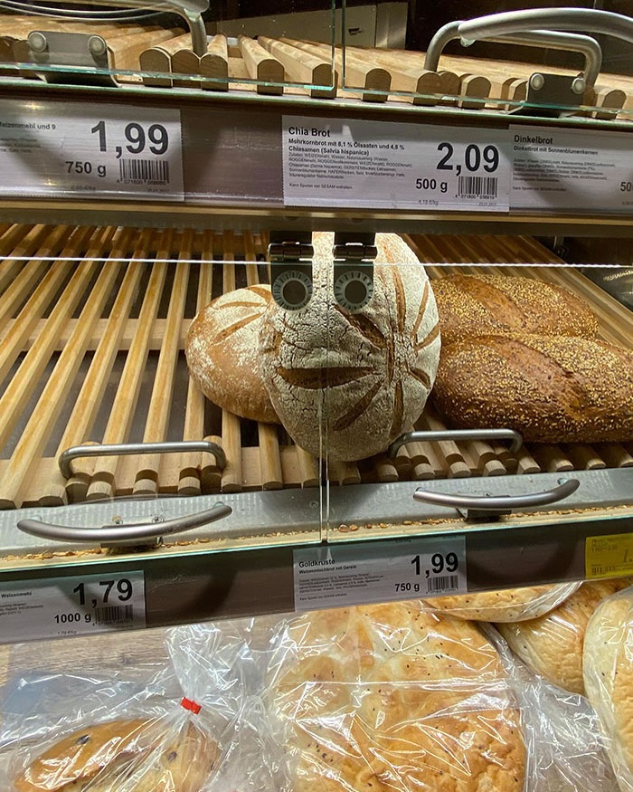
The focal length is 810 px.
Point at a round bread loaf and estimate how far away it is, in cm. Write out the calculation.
Pixel: (354, 356)
Opposite edges: (310, 452), (406, 245)
Size in the image = sqrt((406 - 310)^2 + (452 - 245)^2) = 228 px
True size ≈ 22.0 cm
Distance = focal length * true size / size in the image = 810 * 22.0 / 228 = 78.2 cm
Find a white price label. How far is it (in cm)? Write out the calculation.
Pixel: (394, 165)
Opposite edges: (284, 159), (510, 172)
Size in the image = sqrt((510 - 284)^2 + (172 - 159)^2) = 226 px
True size ≈ 17.4 cm
Distance = focal length * true size / size in the image = 810 * 17.4 / 226 = 62.4 cm
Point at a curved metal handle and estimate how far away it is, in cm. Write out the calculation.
Pixel: (122, 529)
Opposite edges: (24, 532), (231, 512)
Size in the image = sqrt((231 - 24)^2 + (532 - 512)^2) = 208 px
True size ≈ 17.6 cm
Distance = focal length * true size / size in the image = 810 * 17.6 / 208 = 68.5 cm
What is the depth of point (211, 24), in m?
0.595
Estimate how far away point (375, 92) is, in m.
0.597
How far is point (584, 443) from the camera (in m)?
0.906
